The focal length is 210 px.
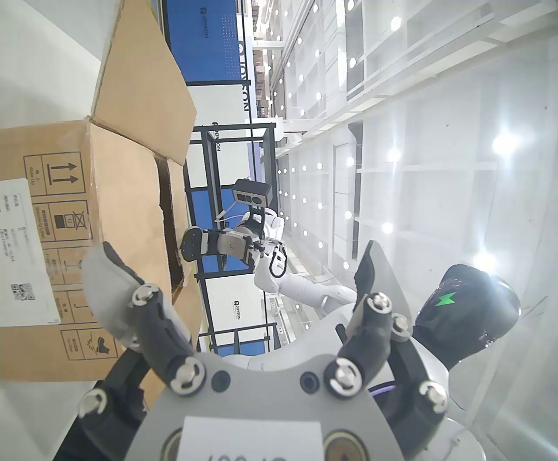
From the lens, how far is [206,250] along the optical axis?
0.37 metres

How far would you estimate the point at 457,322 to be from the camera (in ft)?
1.55

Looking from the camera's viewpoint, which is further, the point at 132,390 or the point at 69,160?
the point at 69,160

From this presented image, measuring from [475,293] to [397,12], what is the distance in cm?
493.3

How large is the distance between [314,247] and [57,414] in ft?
22.30

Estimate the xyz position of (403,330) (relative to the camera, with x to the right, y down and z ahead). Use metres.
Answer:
(0.051, 0.036, 0.076)

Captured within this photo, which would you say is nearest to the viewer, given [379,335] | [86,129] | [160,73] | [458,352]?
[379,335]

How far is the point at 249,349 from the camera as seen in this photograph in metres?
3.67

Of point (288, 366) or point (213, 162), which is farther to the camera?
point (213, 162)

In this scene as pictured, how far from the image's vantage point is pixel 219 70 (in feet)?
8.85

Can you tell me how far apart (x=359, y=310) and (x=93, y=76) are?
585mm

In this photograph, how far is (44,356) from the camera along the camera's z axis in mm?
202

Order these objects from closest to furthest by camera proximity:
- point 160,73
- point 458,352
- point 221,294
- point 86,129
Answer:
point 86,129 < point 160,73 < point 458,352 < point 221,294

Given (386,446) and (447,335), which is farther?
(447,335)

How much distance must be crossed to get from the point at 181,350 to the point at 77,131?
0.20 m

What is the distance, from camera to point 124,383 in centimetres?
7.1

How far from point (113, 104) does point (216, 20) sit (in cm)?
353.2

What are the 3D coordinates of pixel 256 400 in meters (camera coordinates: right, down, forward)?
(-0.003, 0.045, 0.055)

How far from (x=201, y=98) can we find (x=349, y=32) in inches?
146.29

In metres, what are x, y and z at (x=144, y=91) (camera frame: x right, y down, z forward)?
(-0.129, -0.151, 0.212)

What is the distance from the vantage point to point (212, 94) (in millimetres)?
2795

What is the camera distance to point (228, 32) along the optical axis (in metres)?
2.56

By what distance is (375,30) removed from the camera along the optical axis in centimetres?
350.0
